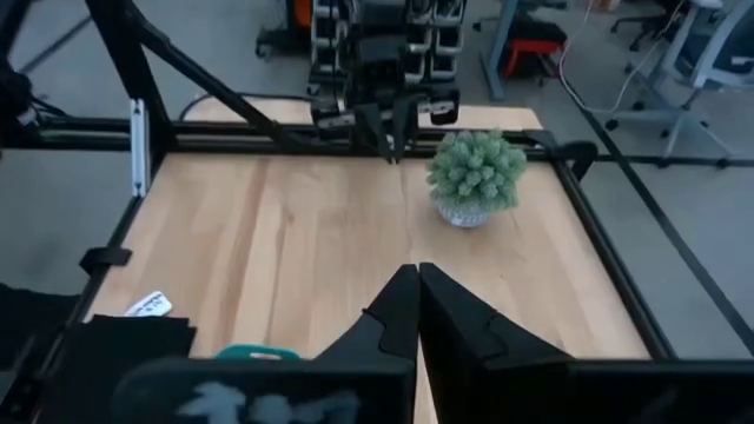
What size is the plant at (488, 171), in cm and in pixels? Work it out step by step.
Real size ~ 12.8 cm
Endpoints: (430, 171), (522, 171)
Size in the image = 522 - 430 = 92 px
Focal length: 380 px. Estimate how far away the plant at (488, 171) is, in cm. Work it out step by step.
Depth = focal length * real size / size in the image = 380 * 12.8 / 92 = 52.9 cm
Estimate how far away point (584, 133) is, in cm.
219.8
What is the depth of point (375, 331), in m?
0.065
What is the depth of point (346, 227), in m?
0.587
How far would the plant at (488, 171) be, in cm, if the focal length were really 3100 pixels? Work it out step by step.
Depth = focal length * real size / size in the image = 3100 * 12.8 / 92 = 431.3 cm
